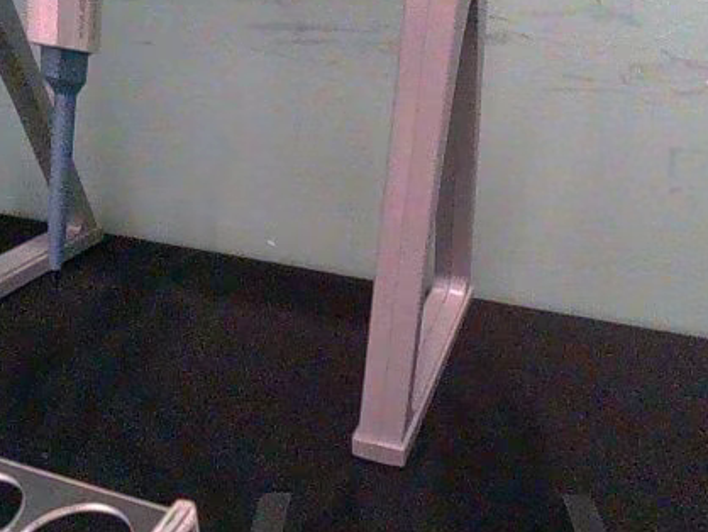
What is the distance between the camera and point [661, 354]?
38.0 cm.
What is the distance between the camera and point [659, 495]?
28.1 cm.
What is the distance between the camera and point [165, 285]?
45.0 cm.
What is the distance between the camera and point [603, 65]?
36.9 cm.
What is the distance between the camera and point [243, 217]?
48.7 cm.
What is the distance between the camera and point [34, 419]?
32.4 cm.
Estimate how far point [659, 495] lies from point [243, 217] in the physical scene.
32.6 cm.
